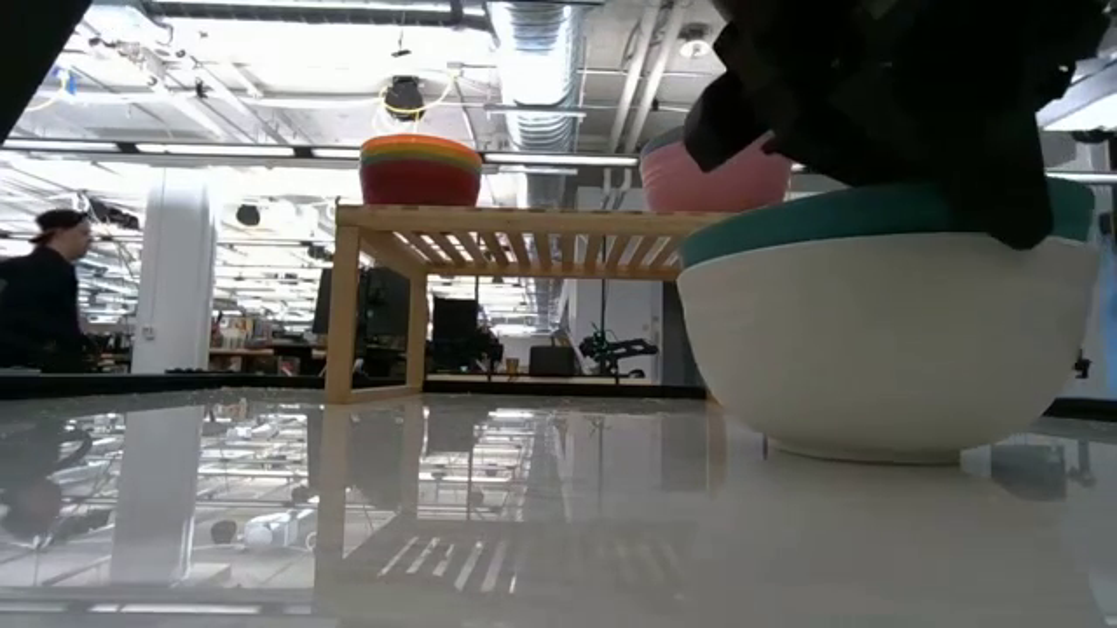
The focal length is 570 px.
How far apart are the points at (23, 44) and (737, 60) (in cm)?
39.2
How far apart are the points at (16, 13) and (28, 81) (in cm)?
4.2
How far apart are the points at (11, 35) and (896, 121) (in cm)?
43.7
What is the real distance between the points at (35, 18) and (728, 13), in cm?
37.7
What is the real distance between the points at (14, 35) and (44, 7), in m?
0.02
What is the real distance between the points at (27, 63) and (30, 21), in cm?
2.6
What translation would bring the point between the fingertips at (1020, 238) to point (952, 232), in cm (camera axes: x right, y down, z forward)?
-1.4, -0.3, 0.9
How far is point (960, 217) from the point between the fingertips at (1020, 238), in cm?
1.7
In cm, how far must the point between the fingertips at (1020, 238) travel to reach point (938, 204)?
2.4
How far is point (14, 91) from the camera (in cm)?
33.6
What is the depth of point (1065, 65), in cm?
43.2
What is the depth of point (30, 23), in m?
0.32
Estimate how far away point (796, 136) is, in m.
0.18
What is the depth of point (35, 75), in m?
0.34
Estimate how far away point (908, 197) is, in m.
0.17
